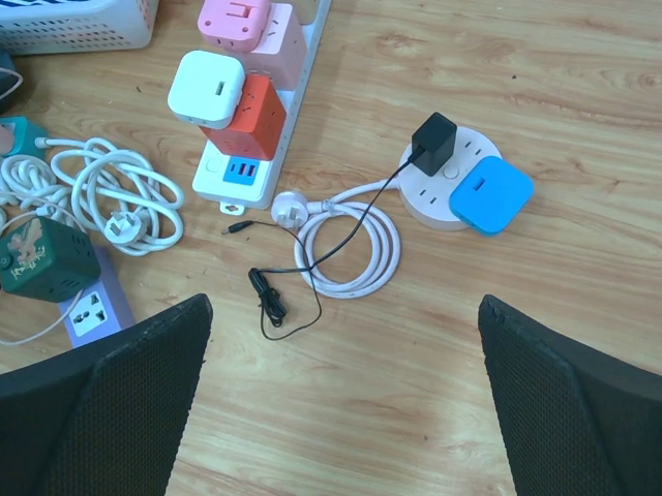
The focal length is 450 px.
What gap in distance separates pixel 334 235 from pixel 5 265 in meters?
0.29

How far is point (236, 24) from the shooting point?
41.4cm

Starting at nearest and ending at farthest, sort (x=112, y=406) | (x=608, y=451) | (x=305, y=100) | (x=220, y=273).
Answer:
(x=608, y=451) → (x=112, y=406) → (x=220, y=273) → (x=305, y=100)

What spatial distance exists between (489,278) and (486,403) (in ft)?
0.37

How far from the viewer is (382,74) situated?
496 millimetres

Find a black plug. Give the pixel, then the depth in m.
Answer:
(433,144), 0.376 m

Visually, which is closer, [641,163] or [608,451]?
[608,451]

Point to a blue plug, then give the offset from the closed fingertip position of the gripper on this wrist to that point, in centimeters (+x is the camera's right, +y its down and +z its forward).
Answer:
[490, 194], offset (13.8, -6.6, 23.8)

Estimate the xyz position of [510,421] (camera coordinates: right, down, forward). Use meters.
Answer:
(0.047, 0.045, 0.113)

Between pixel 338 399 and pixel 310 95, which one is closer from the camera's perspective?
pixel 338 399

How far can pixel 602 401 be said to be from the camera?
0.07 metres

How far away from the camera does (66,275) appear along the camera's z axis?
416 mm

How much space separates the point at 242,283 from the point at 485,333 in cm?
34.8

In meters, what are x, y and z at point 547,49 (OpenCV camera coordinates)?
(0.237, -0.218, 0.467)

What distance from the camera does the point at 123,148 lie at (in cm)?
53.1

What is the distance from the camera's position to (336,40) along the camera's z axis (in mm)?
520

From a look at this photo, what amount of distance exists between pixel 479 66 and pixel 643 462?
49.1 cm

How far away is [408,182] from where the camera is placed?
42.3 cm

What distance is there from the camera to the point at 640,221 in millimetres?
399

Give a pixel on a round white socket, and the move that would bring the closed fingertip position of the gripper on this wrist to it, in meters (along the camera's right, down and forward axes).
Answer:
(422,202), offset (0.082, -0.062, 0.266)
